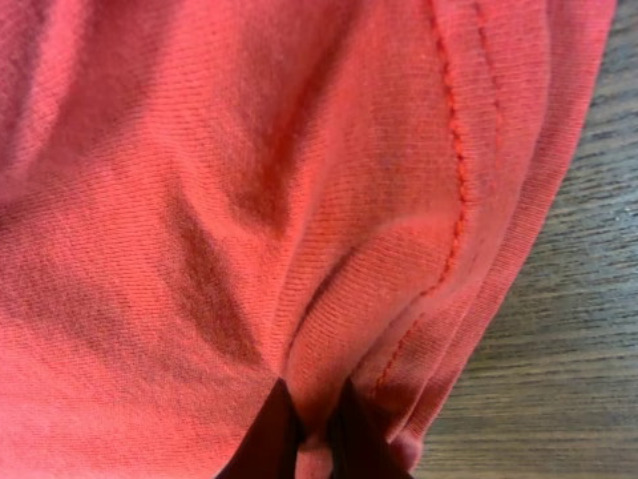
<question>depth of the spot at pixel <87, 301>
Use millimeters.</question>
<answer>It's about 94 millimeters away.</answer>
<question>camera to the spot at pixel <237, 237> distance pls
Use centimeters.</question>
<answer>I'd estimate 8.0 centimeters.</answer>
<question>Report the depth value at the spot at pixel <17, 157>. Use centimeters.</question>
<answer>Roughly 7.8 centimeters from the viewpoint.</answer>
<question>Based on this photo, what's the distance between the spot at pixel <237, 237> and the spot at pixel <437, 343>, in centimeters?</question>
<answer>4.3 centimeters</answer>
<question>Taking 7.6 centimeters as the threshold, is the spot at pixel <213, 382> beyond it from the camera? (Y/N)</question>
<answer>Y.</answer>
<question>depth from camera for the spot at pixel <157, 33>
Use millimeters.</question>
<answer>I'd say 66 millimeters.</answer>
